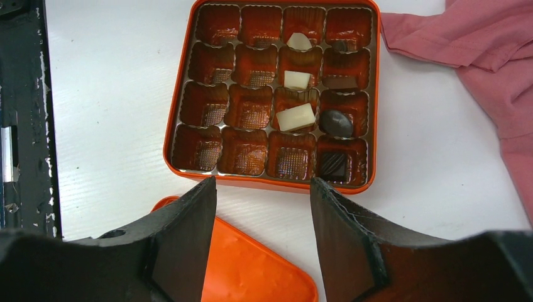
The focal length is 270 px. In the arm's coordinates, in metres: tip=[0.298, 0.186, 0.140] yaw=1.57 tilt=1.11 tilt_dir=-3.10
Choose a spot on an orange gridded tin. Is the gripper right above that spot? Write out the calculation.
Orange gridded tin: at (168, 138)
Where the gripper would land: (274, 197)
Gap right in the picture ~ -0.093 m
Gap up in the picture ~ 0.049 m
Picture right, in the arm's axes = (cos(yaw), sin(yaw)) = (cos(1.57), sin(1.57)) = (0.001, 1.000)
Picture up, in the arm's axes = (-sin(yaw), cos(yaw)) = (-1.000, 0.001)
Move = gap right * picture right + gap up * picture up = -0.093 * (0.001, 1.000) + 0.049 * (-1.000, 0.001) = (-0.049, -0.093) m
Target = tip + move = (0.298, 0.186) + (-0.049, -0.093) = (0.249, 0.093) m
Length of the move = sqrt((-0.049)**2 + (-0.093)**2) = 0.105 m
Lined up (within 0.02 m)? 0.105 >= 0.02, so no
